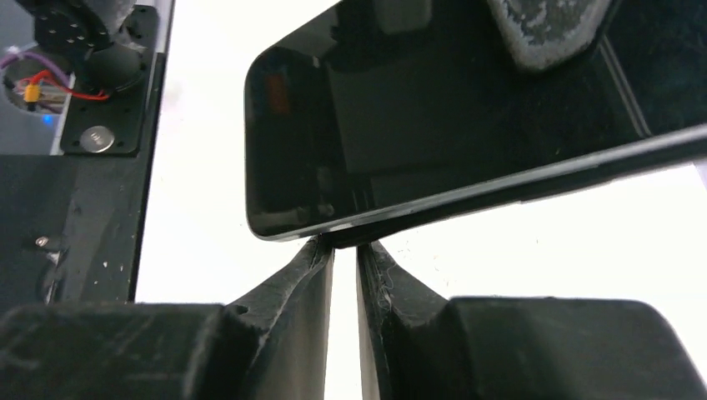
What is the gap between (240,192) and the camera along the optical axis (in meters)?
0.373

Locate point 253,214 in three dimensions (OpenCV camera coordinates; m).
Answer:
(-0.030, 0.005, 0.114)

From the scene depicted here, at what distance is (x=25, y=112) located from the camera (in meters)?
0.362

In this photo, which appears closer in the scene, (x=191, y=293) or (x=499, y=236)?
(x=191, y=293)

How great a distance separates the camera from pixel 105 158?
1.178 ft

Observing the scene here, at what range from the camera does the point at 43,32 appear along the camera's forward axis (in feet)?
0.961

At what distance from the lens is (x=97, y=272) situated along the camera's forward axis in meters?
0.319

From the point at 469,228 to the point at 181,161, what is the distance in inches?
12.53

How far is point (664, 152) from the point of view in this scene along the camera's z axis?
0.062 meters

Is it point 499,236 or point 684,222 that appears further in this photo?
point 684,222

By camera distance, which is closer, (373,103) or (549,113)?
(549,113)

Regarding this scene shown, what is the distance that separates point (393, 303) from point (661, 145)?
0.187 feet

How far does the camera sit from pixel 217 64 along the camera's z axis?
427mm

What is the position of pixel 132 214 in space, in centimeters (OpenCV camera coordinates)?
(-20.9, 1.5, 34.4)

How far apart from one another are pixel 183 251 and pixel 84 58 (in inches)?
7.72

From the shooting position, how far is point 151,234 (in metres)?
0.341

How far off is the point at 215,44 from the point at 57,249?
0.915 feet
